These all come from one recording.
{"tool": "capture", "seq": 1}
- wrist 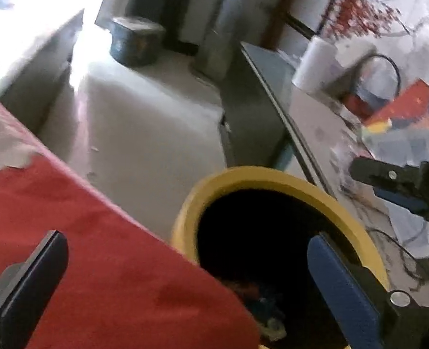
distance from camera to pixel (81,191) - 19.1 cm
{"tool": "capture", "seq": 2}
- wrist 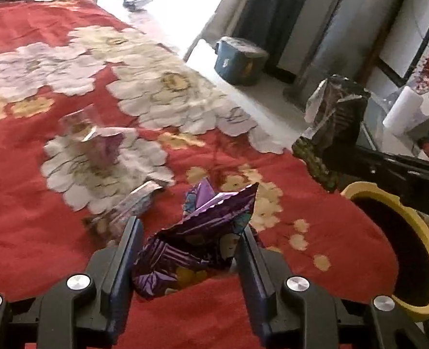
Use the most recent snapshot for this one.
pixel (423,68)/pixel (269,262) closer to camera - pixel (269,262)
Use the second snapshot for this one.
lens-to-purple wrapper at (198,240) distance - 10.6 cm
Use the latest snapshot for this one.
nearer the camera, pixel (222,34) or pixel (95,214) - pixel (95,214)
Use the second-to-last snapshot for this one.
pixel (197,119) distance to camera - 149.0 cm
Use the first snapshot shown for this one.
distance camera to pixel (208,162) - 125.8 cm
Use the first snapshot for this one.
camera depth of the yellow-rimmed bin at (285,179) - 41.1 cm
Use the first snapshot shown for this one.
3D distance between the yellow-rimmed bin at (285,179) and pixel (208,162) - 85.9 cm
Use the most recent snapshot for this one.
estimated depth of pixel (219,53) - 190.9 cm
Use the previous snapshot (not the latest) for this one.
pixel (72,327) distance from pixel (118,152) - 104.4 cm
